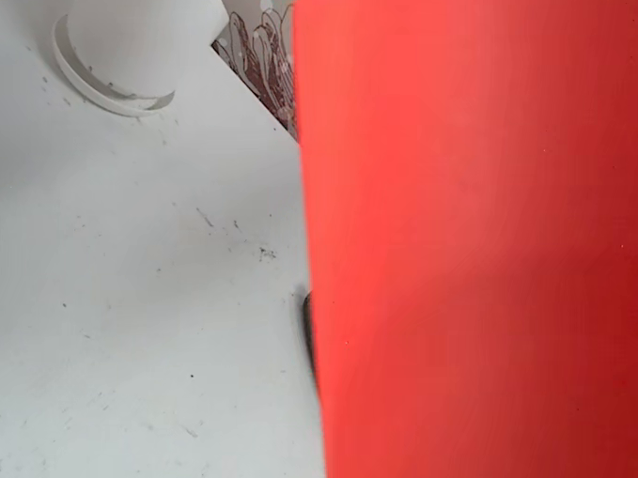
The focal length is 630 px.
- i need the depth for pixel (24, 372)
(in centimeters) Roughly is fine. Digits only.
= 39
- Is pixel (148, 162) nearer than 40cm to the camera or not?
= nope
- I want the one farther from the camera, pixel (70, 25) or pixel (218, 435).
= pixel (70, 25)
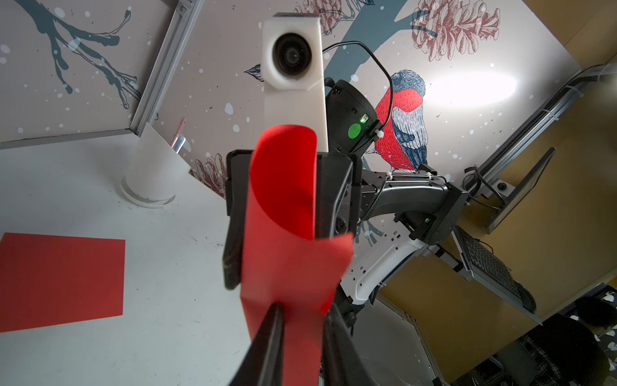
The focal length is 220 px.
- i need the depth for pixel (514, 45)
(in centimeters) Roughly is fine. Digits only.
= 61
- Is pixel (192, 166) nearer than 32cm to the camera or not?
= nope
- I want the one farther from the camera, pixel (166, 269) or pixel (350, 82).
= pixel (350, 82)
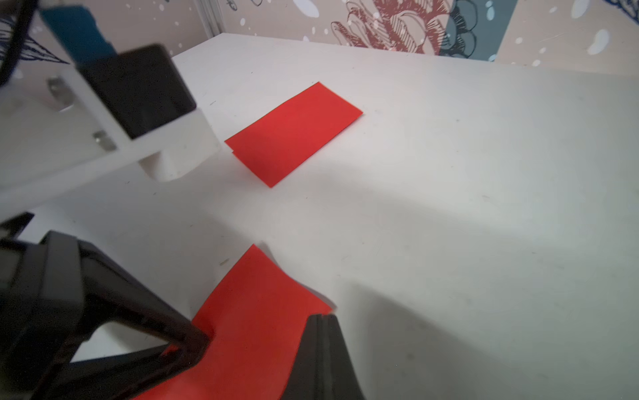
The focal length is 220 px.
- i need the depth for pixel (456, 111)
(in centimeters) Roughly is fine. Digits only.
= 27
- Is pixel (199, 110) nearer than 24cm to the camera or not?
= yep
- I want the one farther from the camera, pixel (579, 244) or pixel (513, 171).
= pixel (513, 171)
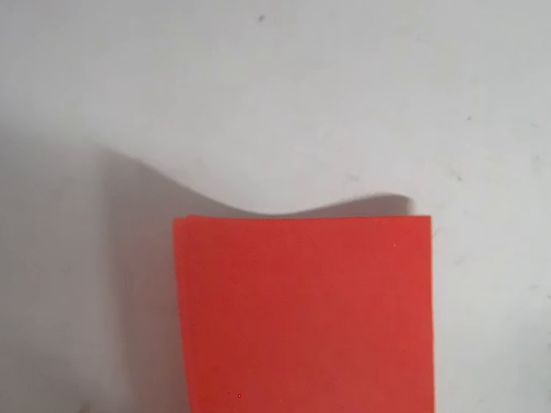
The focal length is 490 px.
- i need the depth for pixel (499, 217)
(in centimeters) Roughly is fine. Digits only.
= 14
- Is pixel (436, 315) nearer than 5.9cm to the camera or not?
= nope
- I want the one farther from the camera, pixel (88, 372) or pixel (275, 96).
= pixel (275, 96)
